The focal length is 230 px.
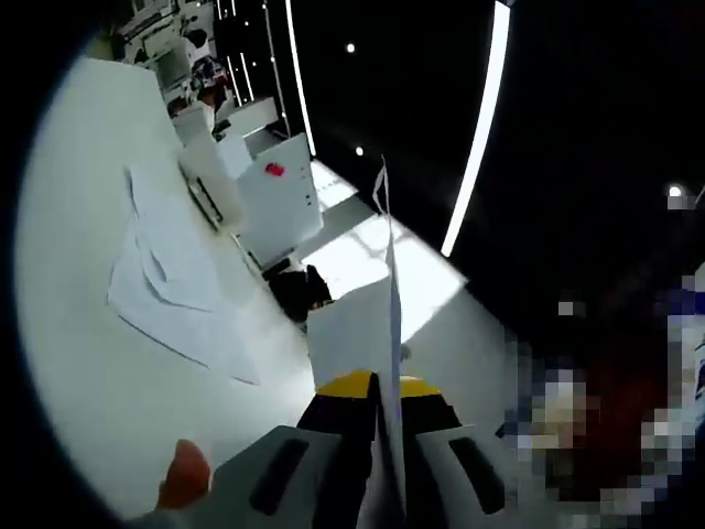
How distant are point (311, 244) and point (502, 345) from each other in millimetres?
3121

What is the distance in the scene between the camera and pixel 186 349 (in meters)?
0.194

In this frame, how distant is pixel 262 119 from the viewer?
4.646 meters

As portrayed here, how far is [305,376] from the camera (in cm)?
72.0

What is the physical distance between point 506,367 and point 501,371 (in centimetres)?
9.0

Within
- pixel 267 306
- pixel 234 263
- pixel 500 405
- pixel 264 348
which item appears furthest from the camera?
pixel 500 405

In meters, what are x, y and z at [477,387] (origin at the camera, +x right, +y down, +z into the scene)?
(1.235, 1.412, 2.247)

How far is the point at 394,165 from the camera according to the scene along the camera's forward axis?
3.263 meters

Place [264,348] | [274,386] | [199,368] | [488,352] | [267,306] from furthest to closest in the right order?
1. [488,352]
2. [267,306]
3. [264,348]
4. [274,386]
5. [199,368]

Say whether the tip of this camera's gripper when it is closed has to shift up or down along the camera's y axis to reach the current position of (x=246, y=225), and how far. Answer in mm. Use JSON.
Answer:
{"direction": "up", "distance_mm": 225}

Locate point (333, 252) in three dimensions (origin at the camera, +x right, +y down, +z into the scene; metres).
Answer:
(-0.569, -0.199, 3.408)

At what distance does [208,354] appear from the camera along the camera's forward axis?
24.1 centimetres

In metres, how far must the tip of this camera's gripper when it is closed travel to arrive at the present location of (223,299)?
0.455

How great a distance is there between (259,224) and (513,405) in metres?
3.185

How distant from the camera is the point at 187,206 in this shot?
1.589 feet

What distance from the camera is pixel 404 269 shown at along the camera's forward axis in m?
3.218

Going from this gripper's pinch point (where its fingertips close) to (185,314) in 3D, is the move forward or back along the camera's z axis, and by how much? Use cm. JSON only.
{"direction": "forward", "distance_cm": 11.4}

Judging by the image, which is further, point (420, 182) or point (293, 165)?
point (420, 182)

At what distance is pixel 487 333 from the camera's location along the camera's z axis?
8.711 ft

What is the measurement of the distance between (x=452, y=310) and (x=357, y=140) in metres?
3.062

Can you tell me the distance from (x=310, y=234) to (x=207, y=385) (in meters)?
1.713

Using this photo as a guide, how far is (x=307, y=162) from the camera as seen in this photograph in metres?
1.286

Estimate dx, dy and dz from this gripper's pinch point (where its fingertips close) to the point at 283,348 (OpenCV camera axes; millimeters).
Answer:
(-294, 227, 585)

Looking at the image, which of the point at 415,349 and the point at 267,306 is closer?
the point at 267,306

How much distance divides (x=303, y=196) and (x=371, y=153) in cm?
245.0

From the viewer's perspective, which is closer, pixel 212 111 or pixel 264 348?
pixel 264 348

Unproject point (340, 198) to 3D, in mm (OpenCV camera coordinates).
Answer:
(-562, -1231, 4104)
